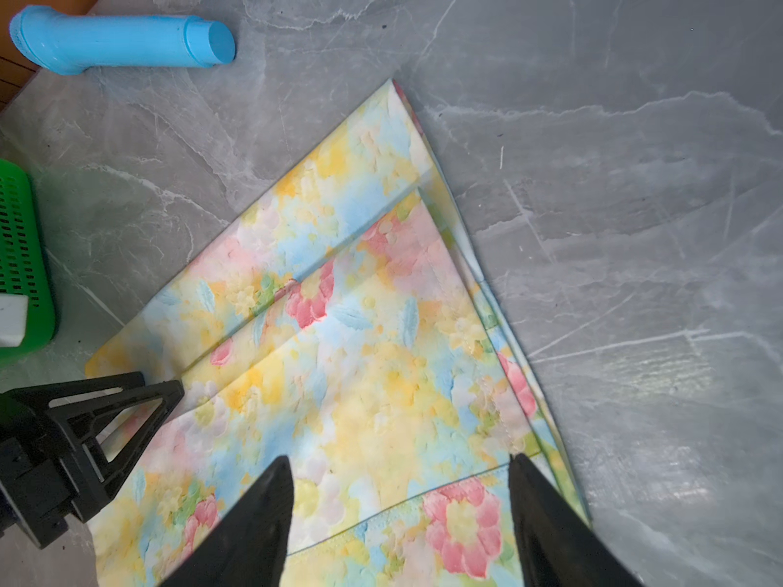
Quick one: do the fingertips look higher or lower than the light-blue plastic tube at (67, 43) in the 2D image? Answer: The fingertips are lower in the 2D image.
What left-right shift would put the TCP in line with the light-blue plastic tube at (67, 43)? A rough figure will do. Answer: Maybe 28 cm left.
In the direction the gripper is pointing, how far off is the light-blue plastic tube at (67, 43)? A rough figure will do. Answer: The light-blue plastic tube at (67, 43): 27 cm.
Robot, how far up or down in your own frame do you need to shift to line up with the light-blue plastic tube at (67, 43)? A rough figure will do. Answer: Around 13 cm up, I think.
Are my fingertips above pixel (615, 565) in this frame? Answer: Yes.
